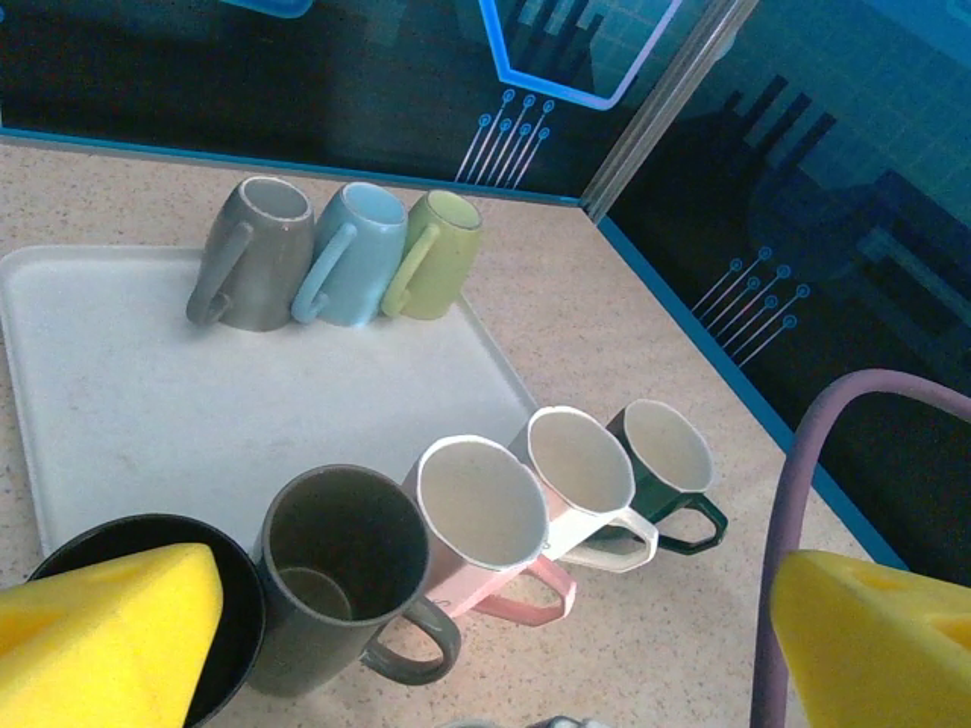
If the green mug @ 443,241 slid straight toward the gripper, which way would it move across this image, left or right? right
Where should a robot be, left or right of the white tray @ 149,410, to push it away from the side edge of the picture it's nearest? left
